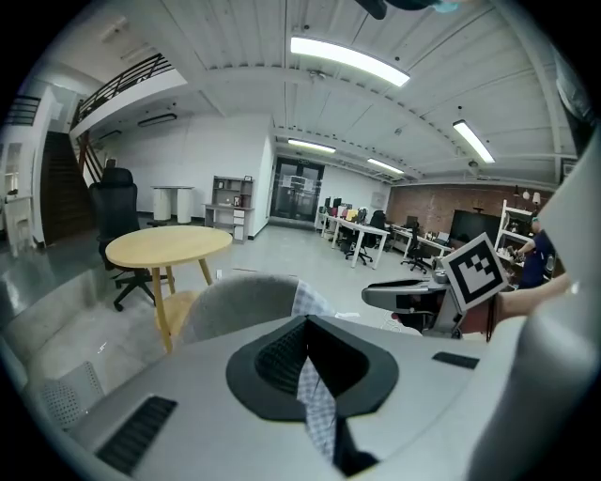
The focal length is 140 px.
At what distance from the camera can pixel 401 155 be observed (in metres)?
3.051

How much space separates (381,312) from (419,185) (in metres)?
4.668

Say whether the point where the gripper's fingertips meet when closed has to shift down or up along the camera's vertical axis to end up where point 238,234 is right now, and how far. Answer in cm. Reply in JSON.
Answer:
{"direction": "up", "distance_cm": 25.6}

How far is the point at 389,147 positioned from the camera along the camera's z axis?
288.4 centimetres

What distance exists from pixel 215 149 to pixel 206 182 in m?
0.737

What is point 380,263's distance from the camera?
2.959m

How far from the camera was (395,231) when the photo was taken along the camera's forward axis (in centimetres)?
411.7

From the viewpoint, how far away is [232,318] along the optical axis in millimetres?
237

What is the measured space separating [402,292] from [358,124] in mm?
3504

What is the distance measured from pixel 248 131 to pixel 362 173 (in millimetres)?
4051

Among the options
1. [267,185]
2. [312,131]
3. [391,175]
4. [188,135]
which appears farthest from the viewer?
[391,175]

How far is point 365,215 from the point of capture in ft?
11.627

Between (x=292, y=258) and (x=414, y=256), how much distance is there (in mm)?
2866

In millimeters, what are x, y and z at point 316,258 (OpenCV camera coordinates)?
(266, 265, 2634)

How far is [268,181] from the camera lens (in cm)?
373.6

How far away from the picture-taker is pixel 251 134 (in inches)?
95.72

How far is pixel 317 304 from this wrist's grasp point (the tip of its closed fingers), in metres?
0.179

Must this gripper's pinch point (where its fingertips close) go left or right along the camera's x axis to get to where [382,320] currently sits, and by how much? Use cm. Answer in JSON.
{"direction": "right", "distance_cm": 80.2}

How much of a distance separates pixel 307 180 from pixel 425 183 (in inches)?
157.98

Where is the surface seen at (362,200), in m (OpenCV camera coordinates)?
(2.363, -1.737, 5.198)

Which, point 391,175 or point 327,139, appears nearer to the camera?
point 327,139

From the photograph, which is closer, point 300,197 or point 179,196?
point 179,196

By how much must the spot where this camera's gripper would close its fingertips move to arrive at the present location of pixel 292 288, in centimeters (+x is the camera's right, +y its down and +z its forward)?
(-2.9, 3.7, 17.3)

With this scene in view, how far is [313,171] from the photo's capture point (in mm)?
4855

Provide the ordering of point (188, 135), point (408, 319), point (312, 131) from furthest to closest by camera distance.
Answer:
point (312, 131)
point (188, 135)
point (408, 319)

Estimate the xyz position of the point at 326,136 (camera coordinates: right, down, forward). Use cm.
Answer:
(61.7, -283.7, 316.9)

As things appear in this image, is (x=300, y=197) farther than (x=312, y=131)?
Yes
